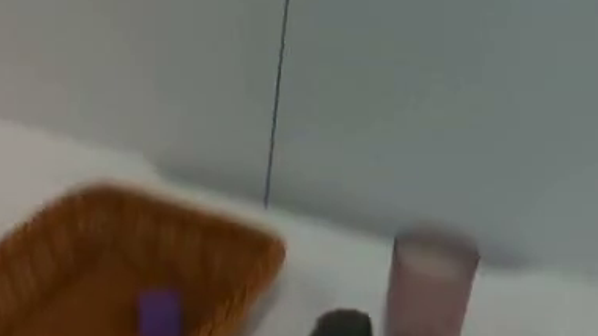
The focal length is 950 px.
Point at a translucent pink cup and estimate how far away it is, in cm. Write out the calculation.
Pixel: (435, 262)
Opposite edges: (390, 287), (467, 302)
Apparent size = √((467 − 390)² + (302 − 287)²) = 78 px
Actual size ≈ 6.1 cm
Depth = focal length × actual size / apparent size = 950 × 6.1 / 78 = 74.3 cm
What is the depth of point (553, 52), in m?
0.839
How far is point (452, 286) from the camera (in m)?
0.730
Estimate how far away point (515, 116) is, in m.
0.876
